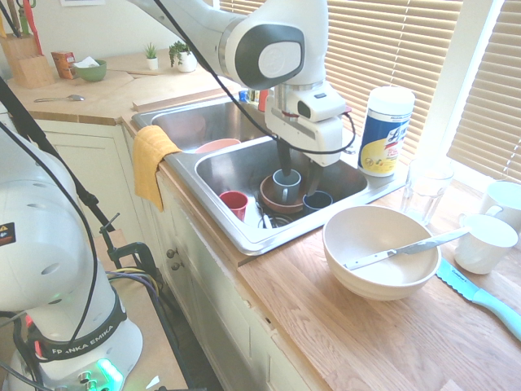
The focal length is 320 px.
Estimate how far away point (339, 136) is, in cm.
52.0
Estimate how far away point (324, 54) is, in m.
0.498
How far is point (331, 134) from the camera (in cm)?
51.2
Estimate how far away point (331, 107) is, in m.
0.497
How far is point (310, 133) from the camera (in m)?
0.545
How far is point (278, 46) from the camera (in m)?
0.427
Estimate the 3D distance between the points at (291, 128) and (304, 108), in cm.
8.4
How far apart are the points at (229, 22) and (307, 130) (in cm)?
20.6
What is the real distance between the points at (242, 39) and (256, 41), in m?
0.018
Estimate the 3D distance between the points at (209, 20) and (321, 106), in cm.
21.3
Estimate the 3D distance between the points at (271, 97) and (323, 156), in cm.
17.3
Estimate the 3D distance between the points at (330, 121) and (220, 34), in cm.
20.9
